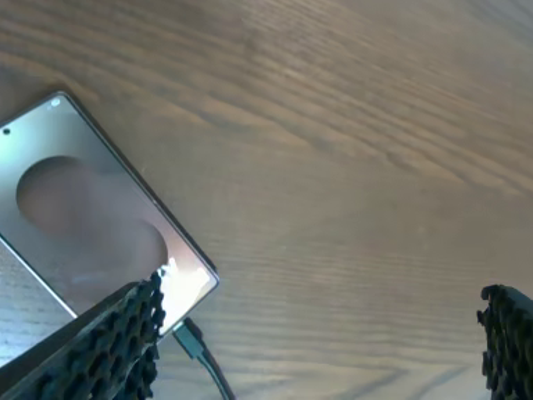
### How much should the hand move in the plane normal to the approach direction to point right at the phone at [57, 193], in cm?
16.7 to the left, 7.1 down

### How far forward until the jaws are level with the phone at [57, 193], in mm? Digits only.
161

